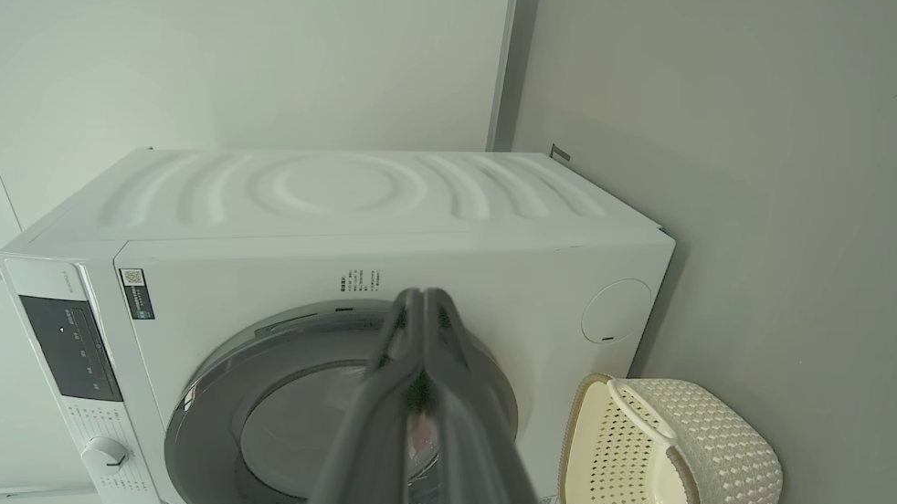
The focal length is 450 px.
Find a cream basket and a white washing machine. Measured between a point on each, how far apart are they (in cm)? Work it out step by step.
Cream basket: at (693, 452), depth ≈ 43.1 cm
White washing machine: at (206, 278), depth ≈ 44.9 cm
Offset in the image plane ≈ 50.8 cm
Depth offset = 44.9 - 43.1 = 1.8 cm
Total distance = sqrt(offset in the image plane^2 + depth offset^2) = sqrt(50.8^2 + 1.8^2) = 50.8 cm
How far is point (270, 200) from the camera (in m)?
0.561
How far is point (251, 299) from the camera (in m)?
0.468
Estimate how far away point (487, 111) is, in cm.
100.5
